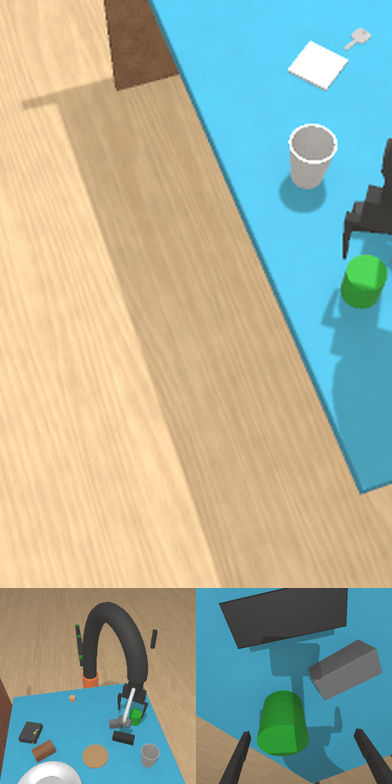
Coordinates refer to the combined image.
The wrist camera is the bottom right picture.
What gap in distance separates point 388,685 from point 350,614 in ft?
0.371

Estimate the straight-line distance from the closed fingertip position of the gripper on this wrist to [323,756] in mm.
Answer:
176

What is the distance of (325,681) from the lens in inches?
4.92

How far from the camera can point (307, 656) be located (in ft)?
0.478

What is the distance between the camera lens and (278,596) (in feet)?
0.289

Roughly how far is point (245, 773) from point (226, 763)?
29.1 cm

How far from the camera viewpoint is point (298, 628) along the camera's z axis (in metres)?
0.100

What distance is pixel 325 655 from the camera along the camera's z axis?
0.480 feet

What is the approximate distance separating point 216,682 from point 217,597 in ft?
0.292

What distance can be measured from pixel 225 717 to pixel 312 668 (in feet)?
0.474

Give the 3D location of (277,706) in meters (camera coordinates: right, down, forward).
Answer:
(-0.018, 0.022, 0.143)

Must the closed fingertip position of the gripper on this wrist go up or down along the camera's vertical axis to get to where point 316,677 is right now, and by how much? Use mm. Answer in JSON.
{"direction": "up", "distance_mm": 54}

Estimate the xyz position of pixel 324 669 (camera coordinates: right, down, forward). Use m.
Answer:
(0.031, -0.017, 0.131)

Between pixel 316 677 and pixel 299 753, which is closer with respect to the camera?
pixel 316 677

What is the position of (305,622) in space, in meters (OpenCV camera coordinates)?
(0.009, -0.048, 0.098)

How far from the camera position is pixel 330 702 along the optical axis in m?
0.186

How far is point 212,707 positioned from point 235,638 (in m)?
0.120

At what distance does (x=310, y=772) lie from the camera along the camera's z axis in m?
0.299

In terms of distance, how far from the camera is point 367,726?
8.70 inches

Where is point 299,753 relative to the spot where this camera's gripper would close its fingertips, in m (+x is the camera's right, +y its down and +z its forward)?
(0.001, 0.084, 0.125)

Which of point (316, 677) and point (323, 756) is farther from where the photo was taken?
point (323, 756)

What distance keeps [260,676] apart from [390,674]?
16.4 cm

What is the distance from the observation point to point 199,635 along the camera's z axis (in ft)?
0.412
